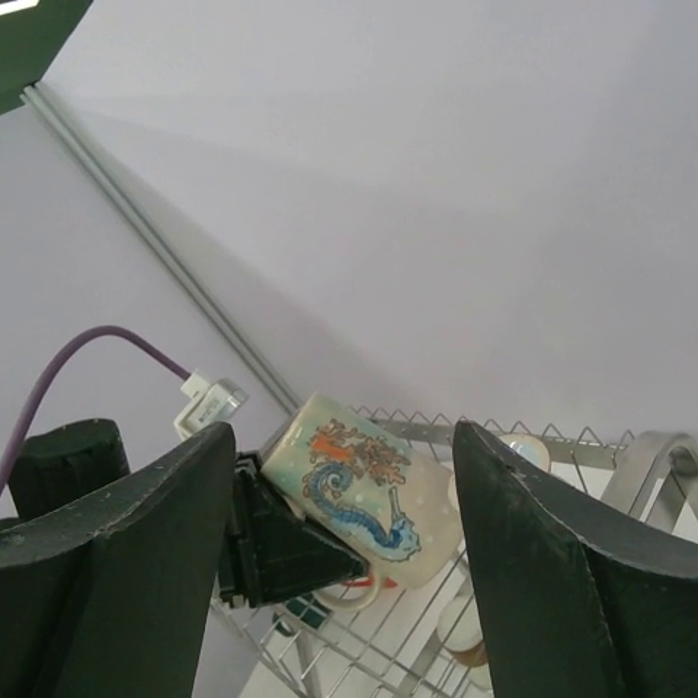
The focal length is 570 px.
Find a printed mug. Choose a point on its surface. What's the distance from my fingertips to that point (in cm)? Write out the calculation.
Where the fingertips would meet: pixel (341, 431), depth ~ 14.9 cm
Printed mug: pixel (354, 476), depth ~ 37.3 cm
Ahead = object depth - fingertip depth = 37.3 - 14.9 = 22.4 cm
Right of the fingertips ~ 0.2 cm
Down from the fingertips ~ 6.0 cm
Distance = sqrt(ahead**2 + right**2 + down**2) = sqrt(22.4**2 + 0.2**2 + 6.0**2) = 23.2 cm
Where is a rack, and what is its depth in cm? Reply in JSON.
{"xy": [380, 650], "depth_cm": 81.5}
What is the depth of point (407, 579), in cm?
38.9
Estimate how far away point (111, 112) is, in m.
0.877
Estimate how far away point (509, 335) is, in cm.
84.2
